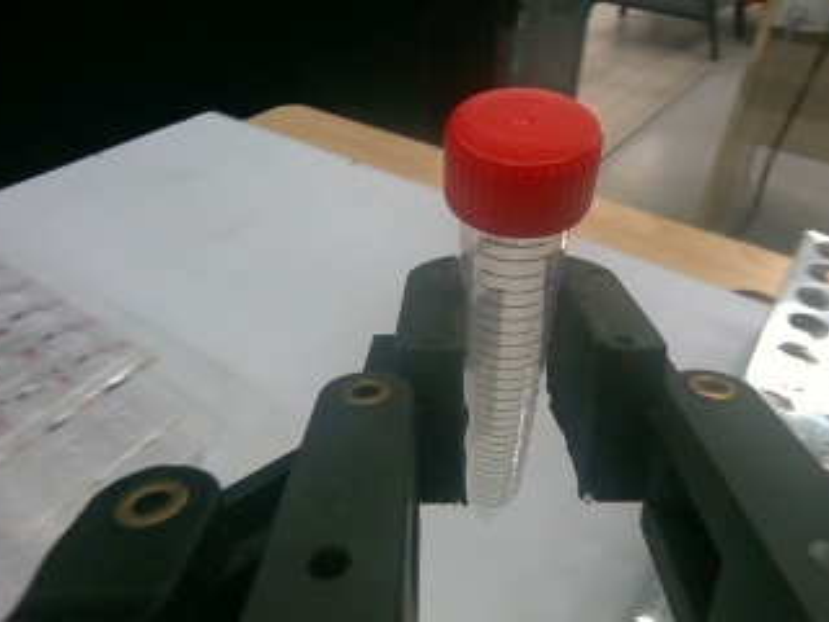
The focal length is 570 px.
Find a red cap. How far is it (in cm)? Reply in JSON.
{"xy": [522, 136], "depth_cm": 6.8}
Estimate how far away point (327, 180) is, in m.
0.48
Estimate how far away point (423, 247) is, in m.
0.41
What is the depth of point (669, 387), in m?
0.07
